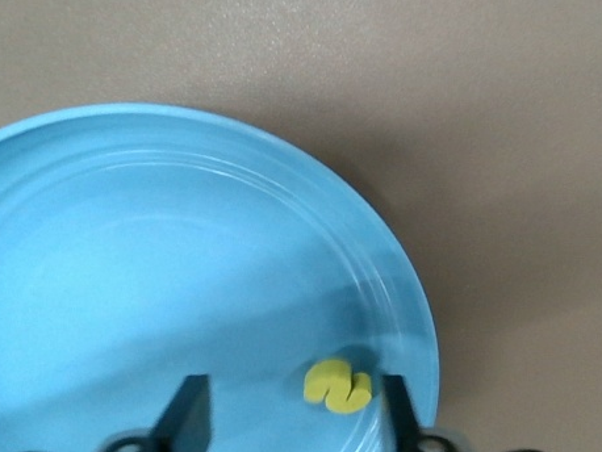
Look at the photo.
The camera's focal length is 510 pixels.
Would you say the spot at pixel (362, 225) sits under 37 centimetres away from the camera?
Answer:
yep
Tell me the distance from the viewpoint to the spot at pixel (498, 109). Use cm. Tell me briefly.
Answer:
Looks like 17.8 centimetres.
Compute the depth of the spot at pixel (360, 59) in camera coordinates. Use cm. Tell me briefly.
Answer:
Depth: 17.3 centimetres.
